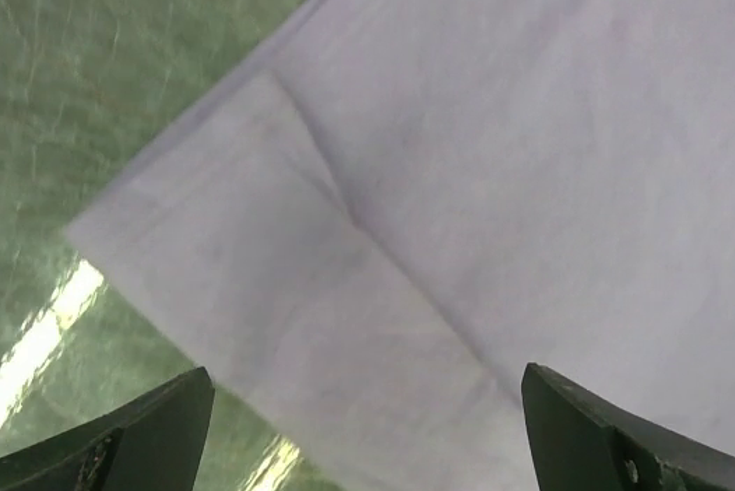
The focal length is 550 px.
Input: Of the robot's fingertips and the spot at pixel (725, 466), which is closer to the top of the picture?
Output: the robot's fingertips
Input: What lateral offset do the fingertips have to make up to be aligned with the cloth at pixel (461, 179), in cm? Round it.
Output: right by 5
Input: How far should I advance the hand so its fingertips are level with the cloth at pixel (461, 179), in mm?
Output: 142
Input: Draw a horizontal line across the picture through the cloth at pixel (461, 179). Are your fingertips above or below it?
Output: below
